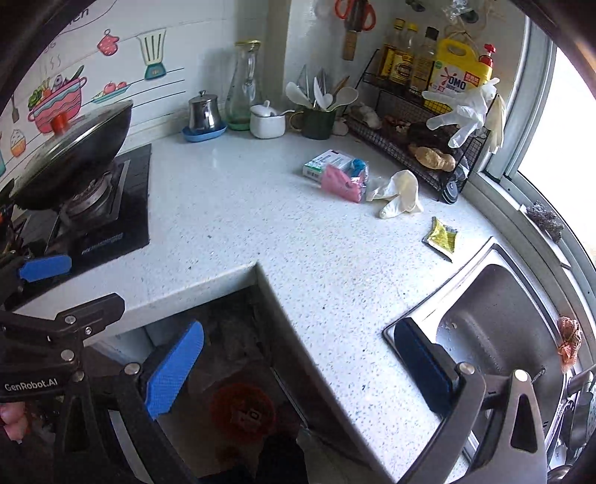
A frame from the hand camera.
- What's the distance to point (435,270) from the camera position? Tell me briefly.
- About 30.9 cm.
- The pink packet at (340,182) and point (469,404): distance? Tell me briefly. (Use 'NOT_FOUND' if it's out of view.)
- Straight line: 36.7 cm.
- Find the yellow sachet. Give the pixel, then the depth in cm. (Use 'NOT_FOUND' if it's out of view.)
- (441,235), 35.2 cm
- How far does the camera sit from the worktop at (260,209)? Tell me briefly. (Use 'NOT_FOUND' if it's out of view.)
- Somewhere near 35.2 cm.
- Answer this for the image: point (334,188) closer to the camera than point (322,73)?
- yes
